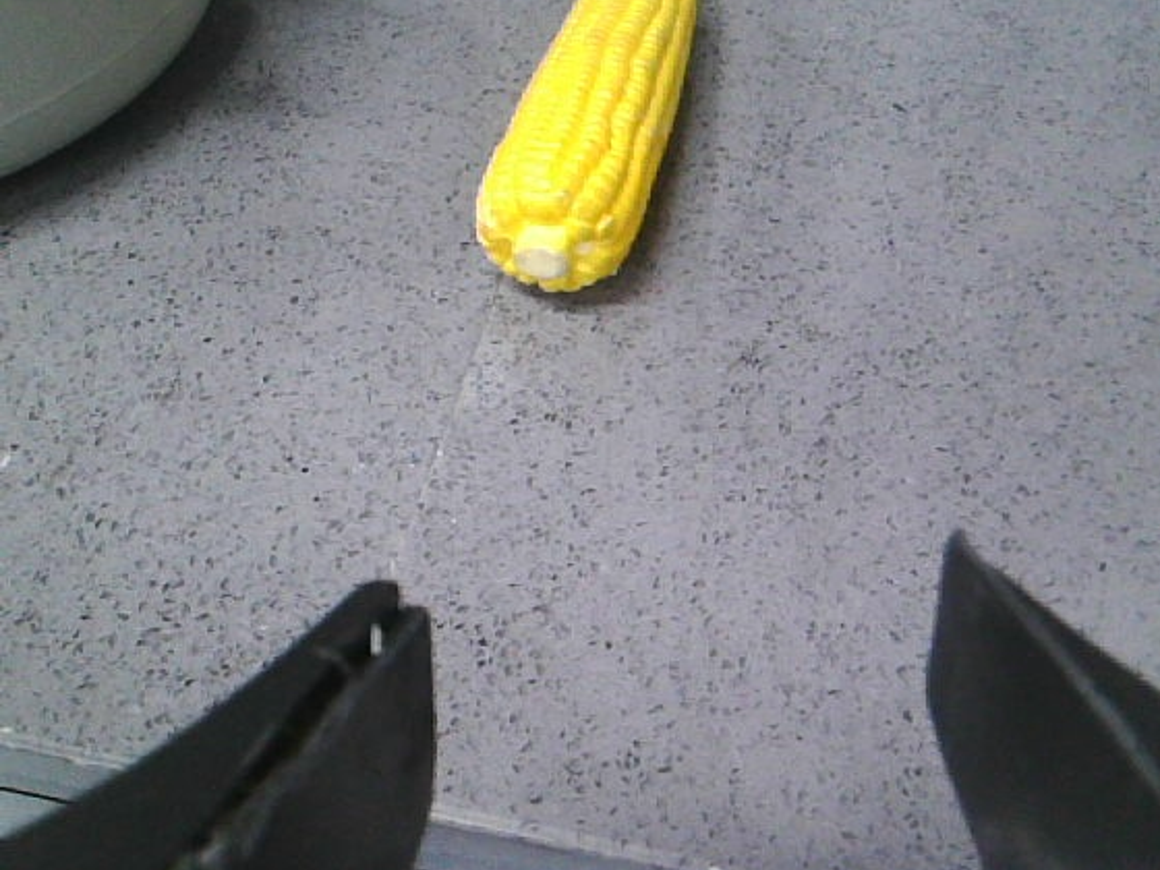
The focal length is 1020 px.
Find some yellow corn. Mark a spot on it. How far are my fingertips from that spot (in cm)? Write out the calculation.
Where the fingertips would meet: at (682, 647), depth ≈ 11.7 cm
Yellow corn: at (568, 179), depth ≈ 29.7 cm
Forward = object depth − fingertip depth = 29.7 − 11.7 = 18.0 cm
Right of the fingertips ≈ -2.9 cm
Down from the fingertips ≈ -8.7 cm
Distance = √(forward² + right² + down²) = √(18.0² + (-2.9)² + (-8.7)²) = 20.2 cm
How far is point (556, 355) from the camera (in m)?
0.317
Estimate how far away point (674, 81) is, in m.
0.349
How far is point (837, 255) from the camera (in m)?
0.344
